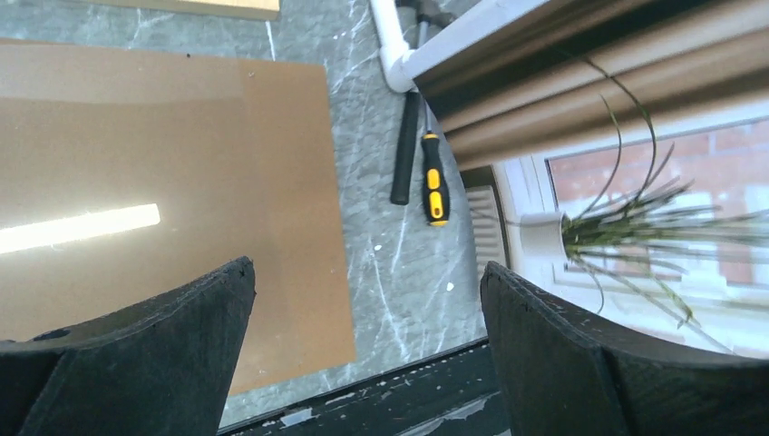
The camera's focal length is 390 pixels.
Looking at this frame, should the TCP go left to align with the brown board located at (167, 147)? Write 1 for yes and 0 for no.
1
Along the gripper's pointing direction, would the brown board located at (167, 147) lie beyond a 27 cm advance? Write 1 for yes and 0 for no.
0
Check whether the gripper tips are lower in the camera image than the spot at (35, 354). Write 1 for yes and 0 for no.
0
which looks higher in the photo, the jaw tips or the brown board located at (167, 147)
the brown board located at (167, 147)
